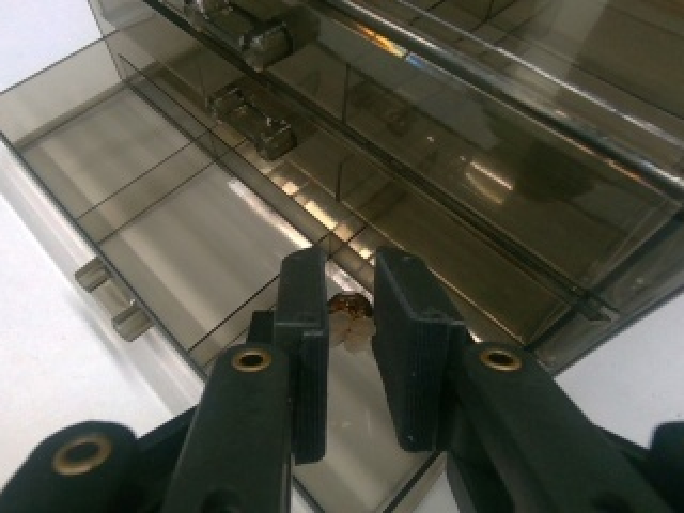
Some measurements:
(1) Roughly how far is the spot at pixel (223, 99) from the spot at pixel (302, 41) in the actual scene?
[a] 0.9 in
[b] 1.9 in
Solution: b
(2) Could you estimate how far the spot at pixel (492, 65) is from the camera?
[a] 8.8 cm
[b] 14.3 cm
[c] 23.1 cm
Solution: a
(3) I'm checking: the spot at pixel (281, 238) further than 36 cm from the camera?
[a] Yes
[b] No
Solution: b
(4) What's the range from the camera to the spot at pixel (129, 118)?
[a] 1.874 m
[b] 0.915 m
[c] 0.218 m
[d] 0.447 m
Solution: c
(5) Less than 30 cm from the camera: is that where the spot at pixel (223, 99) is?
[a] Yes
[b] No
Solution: a
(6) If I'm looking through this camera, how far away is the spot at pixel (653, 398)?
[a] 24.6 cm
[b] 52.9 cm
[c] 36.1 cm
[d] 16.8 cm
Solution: d
